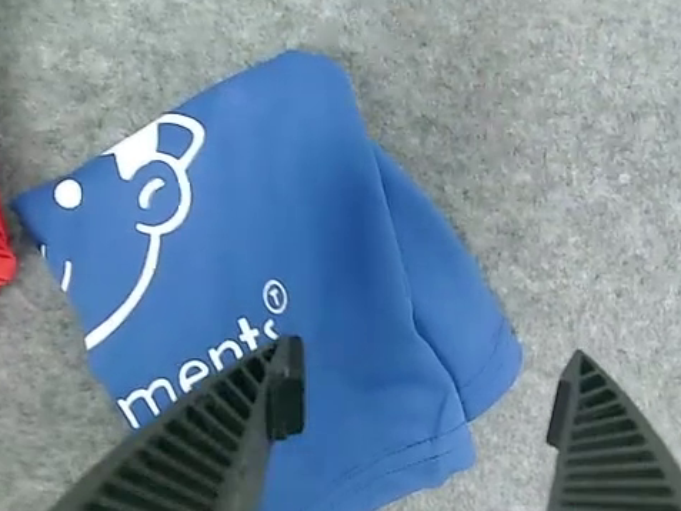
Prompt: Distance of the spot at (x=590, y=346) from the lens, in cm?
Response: 31.2 cm

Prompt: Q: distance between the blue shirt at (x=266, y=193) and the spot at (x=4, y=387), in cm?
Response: 11.9 cm

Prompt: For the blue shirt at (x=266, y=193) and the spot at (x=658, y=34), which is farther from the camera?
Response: the spot at (x=658, y=34)

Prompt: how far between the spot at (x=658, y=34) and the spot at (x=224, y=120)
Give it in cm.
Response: 24.5 cm

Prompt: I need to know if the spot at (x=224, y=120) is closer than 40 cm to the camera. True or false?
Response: true

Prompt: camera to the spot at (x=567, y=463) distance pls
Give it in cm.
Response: 9.6 cm

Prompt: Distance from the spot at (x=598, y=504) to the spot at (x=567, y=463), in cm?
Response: 0.9 cm

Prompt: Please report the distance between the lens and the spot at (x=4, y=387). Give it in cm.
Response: 23.8 cm

